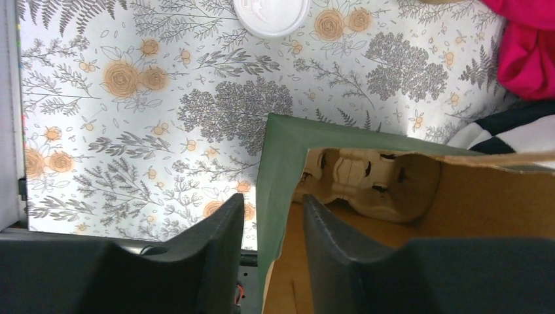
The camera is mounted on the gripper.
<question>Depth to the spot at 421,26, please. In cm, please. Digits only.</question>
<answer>38.2</answer>
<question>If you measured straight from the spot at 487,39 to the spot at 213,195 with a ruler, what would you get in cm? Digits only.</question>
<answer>45.0</answer>
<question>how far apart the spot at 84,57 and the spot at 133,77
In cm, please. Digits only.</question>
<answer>6.3</answer>
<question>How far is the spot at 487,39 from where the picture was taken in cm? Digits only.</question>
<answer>39.4</answer>
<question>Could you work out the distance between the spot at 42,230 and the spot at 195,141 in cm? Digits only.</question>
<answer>25.5</answer>
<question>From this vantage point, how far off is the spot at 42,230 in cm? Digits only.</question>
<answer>39.6</answer>
